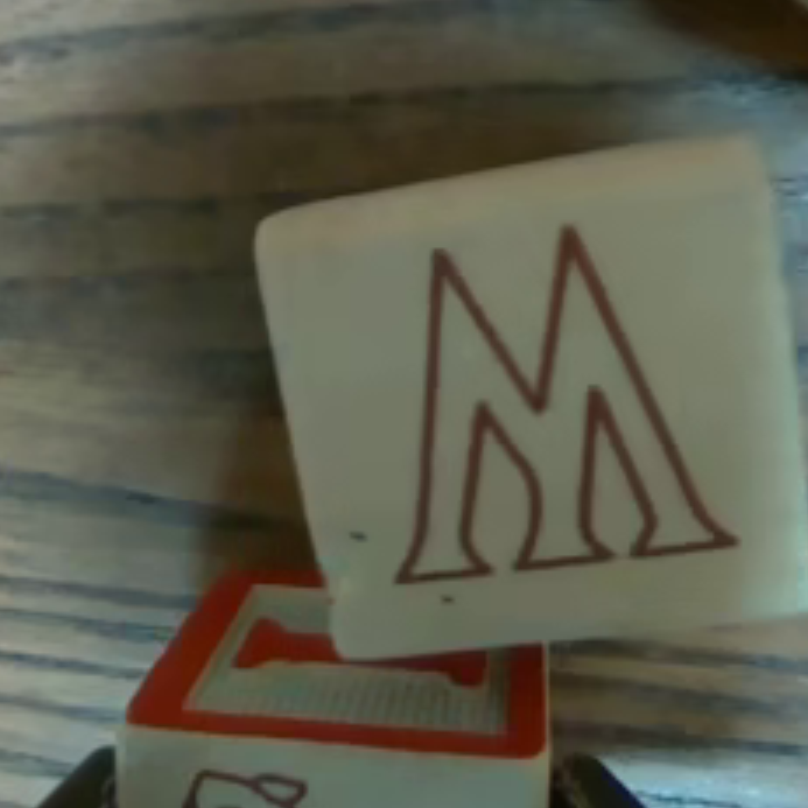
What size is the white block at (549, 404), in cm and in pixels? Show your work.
Physical span ≈ 3.0 cm
Endpoints: (295, 442), (793, 368)
Span in pixels = √((793 − 295)² + (442 − 368)²) = 503 px
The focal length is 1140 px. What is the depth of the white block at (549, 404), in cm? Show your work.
Depth = focal length × physical span ÷ span in pixels = 1140 × 3.0 ÷ 503 = 6.8 cm
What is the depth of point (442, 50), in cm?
9.3
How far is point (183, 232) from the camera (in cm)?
10.0
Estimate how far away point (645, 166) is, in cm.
6.5
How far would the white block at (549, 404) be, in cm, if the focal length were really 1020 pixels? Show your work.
Depth = focal length × physical span ÷ span in pixels = 1020 × 3.0 ÷ 503 = 6.1 cm
